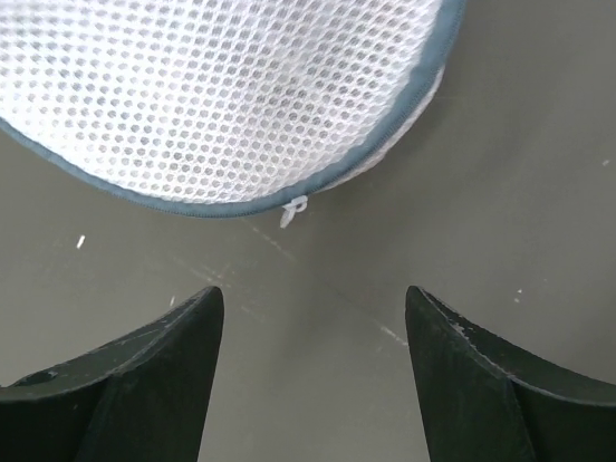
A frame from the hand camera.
Input: is the spot at <459, 407> nearer to camera compared to the spot at <539, 433>
Answer yes or no.
Output: No
Input: which one closer to camera, the spot at <467, 421> or the spot at <349, 261>?
Output: spot at <467, 421>
Input: camera to the spot at <155, 194> distance pls
I need it in centimetres.
Output: 16.2
Input: Find the distance between the spot at <90, 410> and the camera. I need it in centimetres.
Output: 6.3
